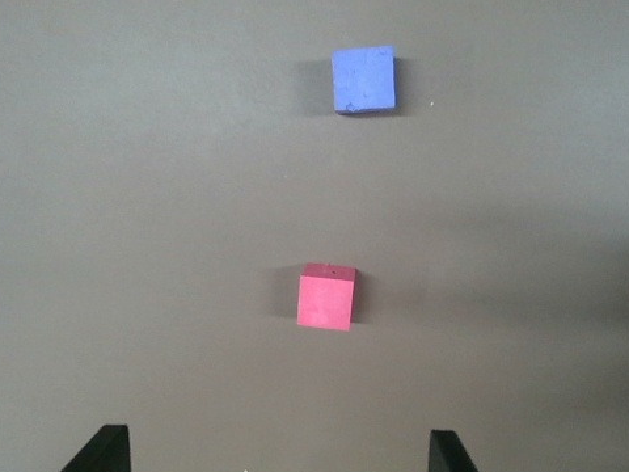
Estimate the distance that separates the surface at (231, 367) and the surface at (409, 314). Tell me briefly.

Measured point to point, the surface at (231, 367) and the surface at (409, 314) are 0.239m apart.

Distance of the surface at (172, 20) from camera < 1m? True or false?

true

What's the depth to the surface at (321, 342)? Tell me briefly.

In this image, the depth of the surface at (321, 342) is roughly 0.634m.

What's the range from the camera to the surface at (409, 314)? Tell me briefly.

The range from the camera to the surface at (409, 314) is 0.617m.

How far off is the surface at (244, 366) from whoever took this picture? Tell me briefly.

From the lens, the surface at (244, 366) is about 0.650m away.

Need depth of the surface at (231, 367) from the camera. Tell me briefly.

Seen from the camera, the surface at (231, 367) lies at a depth of 0.651m.

